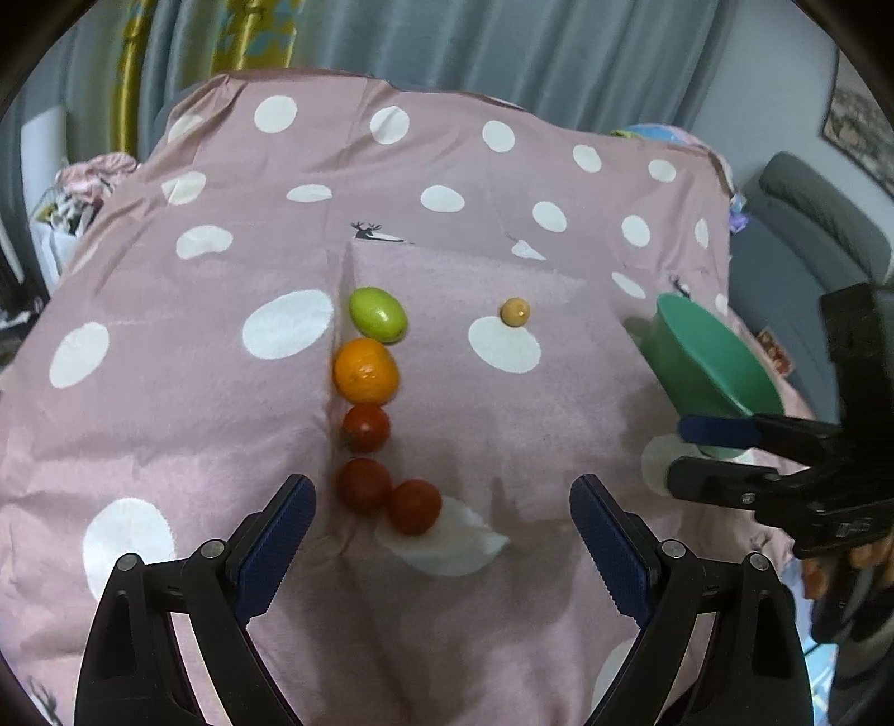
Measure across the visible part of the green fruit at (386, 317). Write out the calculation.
Real span ≈ 4.8 cm
Edges: (348, 302), (407, 326)
Span in the image = √((407 - 348)² + (326 - 302)²) = 64 px
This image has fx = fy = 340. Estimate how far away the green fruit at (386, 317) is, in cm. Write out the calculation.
Distance = focal length × real span / span in the image = 340 × 4.8 / 64 = 25.5 cm
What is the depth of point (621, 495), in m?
0.218
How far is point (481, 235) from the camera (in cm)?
44.5
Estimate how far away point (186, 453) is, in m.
0.147
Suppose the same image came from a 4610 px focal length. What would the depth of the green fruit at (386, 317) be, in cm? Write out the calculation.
Distance = focal length × real span / span in the image = 4610 × 4.8 / 64 = 345.8 cm
